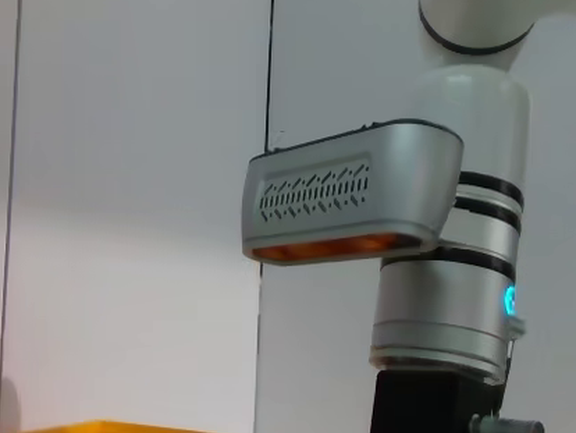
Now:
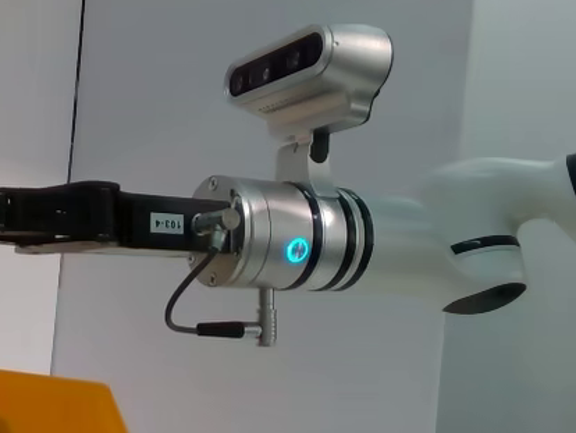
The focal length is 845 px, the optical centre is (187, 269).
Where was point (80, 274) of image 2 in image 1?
[281, 340]
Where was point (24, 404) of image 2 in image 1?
out of view
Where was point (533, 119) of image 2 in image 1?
out of view
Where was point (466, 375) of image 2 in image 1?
out of view
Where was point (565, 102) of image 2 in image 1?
out of view
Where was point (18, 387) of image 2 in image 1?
out of view
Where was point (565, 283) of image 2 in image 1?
out of view
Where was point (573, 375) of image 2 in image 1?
out of view
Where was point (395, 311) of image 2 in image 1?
out of view
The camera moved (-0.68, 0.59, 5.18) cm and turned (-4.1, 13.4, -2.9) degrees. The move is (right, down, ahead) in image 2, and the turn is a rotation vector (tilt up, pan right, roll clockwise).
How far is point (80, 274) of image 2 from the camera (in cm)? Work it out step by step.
Same point in image 1: (281, 340)
Lens distortion: small
With the camera's turn undone = (281, 340) rotated by (4.1, -13.4, 2.9) degrees = (80, 279)
Parallax in y = 279 − 274 = 5 px, too small to triangulate
Depth by eye ≈ 92.8 cm
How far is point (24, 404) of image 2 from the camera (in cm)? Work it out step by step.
Same point in image 1: out of view, so can't triangulate
Depth by eye ≈ 56.5 cm
